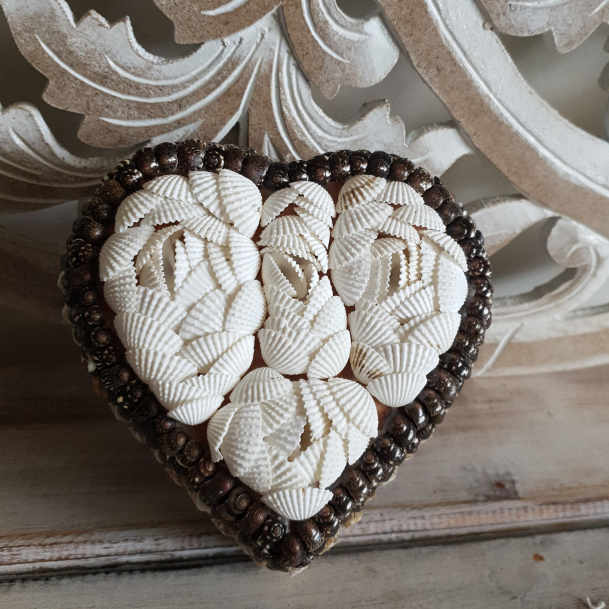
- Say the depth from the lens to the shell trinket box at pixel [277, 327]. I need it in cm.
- About 22.0 cm.
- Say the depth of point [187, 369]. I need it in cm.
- About 21.2 cm.
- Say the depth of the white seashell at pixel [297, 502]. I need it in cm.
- About 20.8 cm.
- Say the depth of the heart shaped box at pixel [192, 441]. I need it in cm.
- About 21.4 cm.
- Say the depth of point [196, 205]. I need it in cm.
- About 22.2 cm.
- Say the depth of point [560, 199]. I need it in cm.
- About 28.8 cm.
